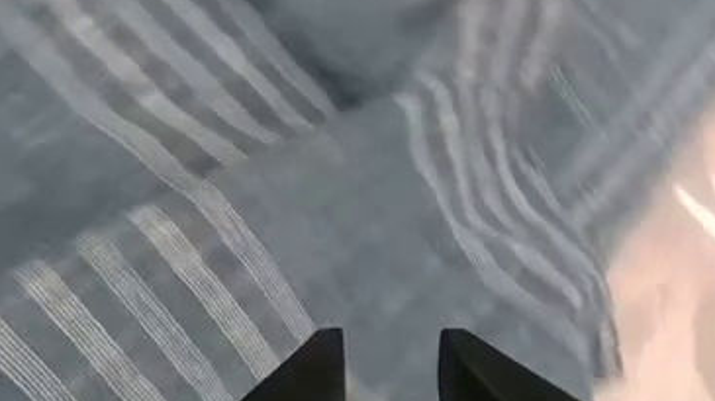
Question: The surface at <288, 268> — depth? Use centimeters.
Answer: Around 21.0 centimetres.

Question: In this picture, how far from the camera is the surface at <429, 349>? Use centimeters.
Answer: Around 22.4 centimetres.

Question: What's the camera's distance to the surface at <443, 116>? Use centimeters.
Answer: Around 25.7 centimetres.

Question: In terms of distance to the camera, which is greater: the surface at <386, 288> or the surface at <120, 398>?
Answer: The surface at <386, 288>.

